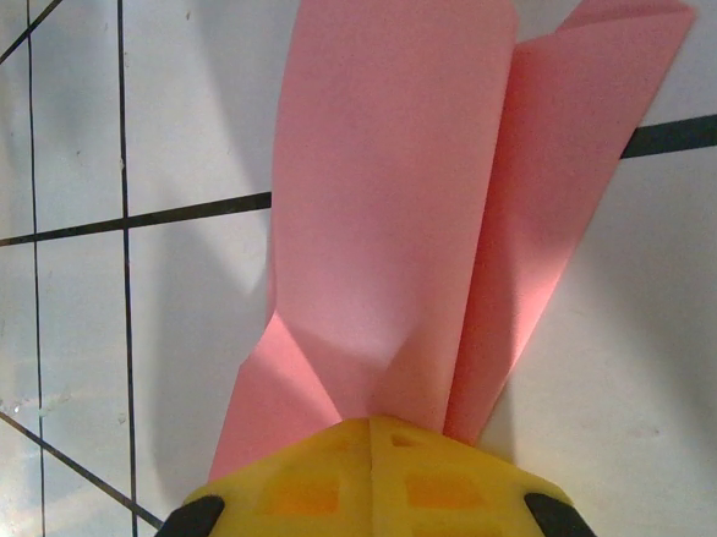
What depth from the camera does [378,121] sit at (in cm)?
8.7

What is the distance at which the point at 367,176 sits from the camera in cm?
9.0

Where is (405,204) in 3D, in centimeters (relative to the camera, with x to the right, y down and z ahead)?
(0.8, -1.1, 8.5)

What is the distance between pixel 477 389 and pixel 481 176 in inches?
1.37

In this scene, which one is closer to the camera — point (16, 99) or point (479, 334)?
point (479, 334)

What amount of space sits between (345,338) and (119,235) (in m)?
0.12

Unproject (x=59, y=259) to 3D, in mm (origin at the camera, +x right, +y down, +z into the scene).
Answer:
(-132, -4, 212)

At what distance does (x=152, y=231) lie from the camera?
0.511ft

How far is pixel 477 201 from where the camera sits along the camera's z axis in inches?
2.99

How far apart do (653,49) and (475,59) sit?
24 mm

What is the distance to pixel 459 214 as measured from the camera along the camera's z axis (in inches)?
3.08

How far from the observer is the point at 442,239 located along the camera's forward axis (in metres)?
0.08

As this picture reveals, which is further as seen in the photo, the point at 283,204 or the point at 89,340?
the point at 89,340

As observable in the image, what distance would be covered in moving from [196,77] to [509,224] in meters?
0.10

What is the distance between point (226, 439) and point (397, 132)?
0.302ft

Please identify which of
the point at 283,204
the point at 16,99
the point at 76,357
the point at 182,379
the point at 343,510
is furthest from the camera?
the point at 16,99

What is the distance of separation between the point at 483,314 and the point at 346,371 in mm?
32

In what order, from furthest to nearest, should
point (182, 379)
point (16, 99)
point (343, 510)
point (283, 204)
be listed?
point (16, 99) → point (182, 379) → point (283, 204) → point (343, 510)

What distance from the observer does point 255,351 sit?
4.55 inches

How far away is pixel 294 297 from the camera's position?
10.5 centimetres

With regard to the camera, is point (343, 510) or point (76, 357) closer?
point (343, 510)

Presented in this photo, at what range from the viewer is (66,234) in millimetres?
205

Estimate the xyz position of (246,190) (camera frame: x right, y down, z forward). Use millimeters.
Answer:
(-28, -20, 122)
